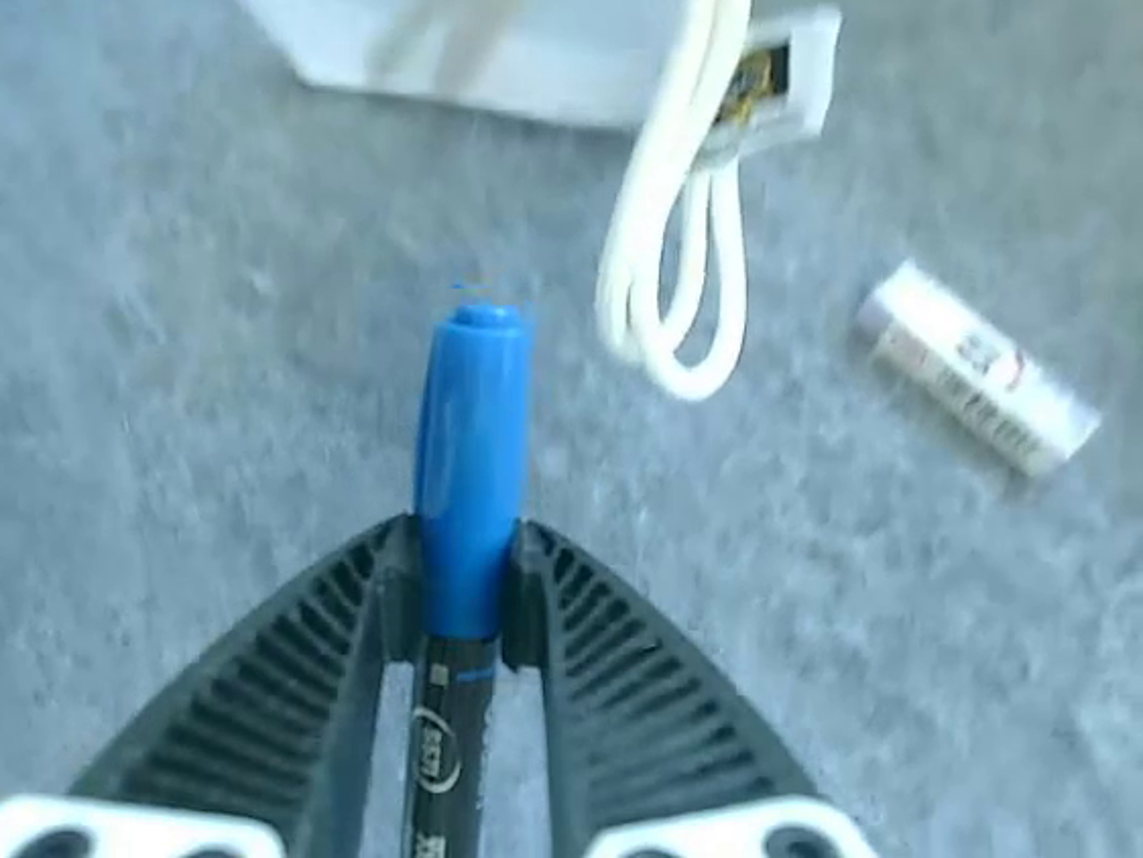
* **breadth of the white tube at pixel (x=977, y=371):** 2.3 centimeters
